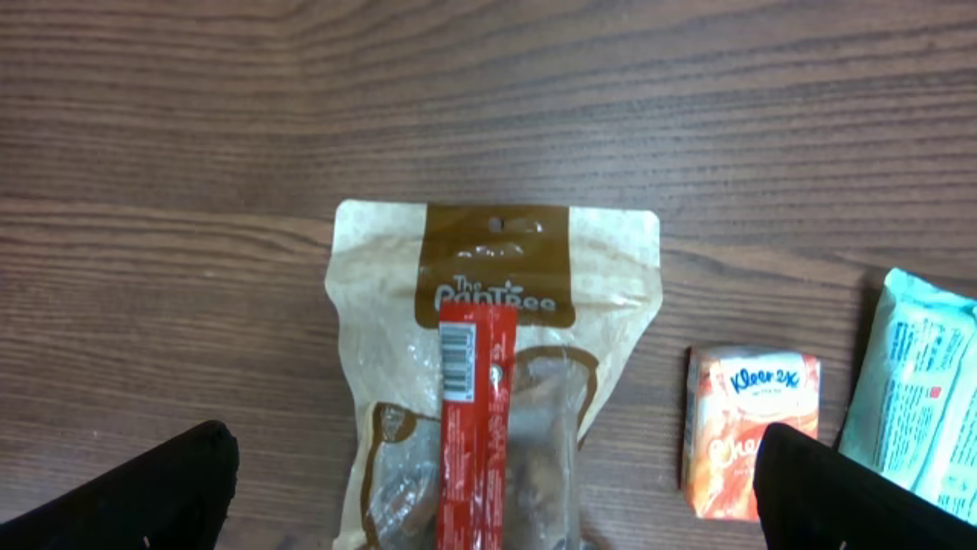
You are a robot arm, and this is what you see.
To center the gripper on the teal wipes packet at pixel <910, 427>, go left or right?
Right

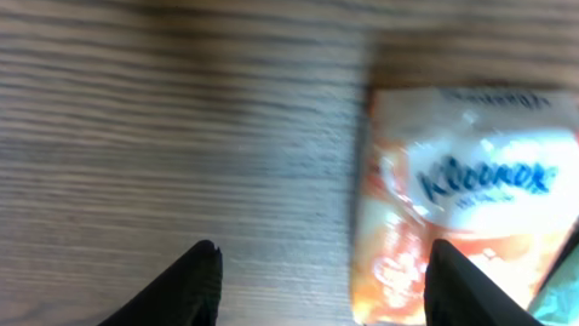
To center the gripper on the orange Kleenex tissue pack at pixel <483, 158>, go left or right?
Right

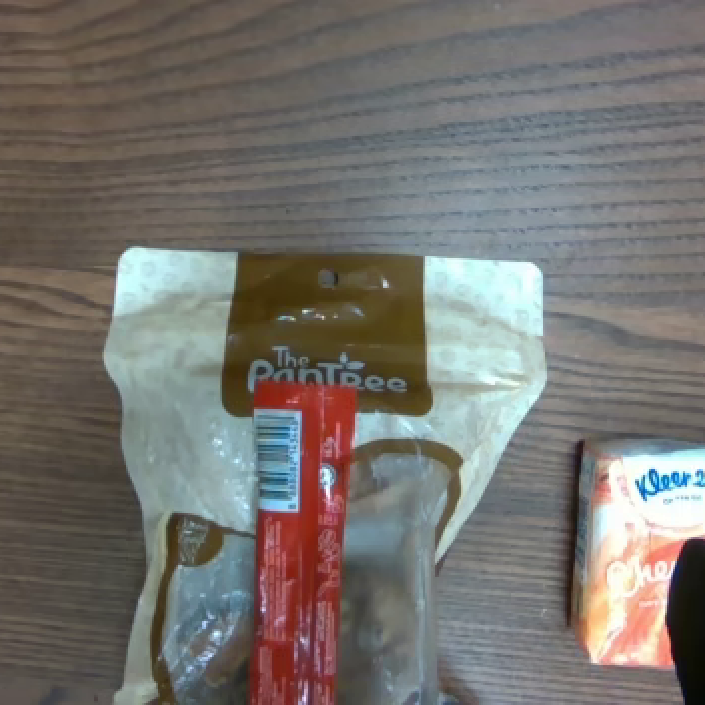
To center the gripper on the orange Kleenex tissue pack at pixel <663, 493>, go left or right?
Right

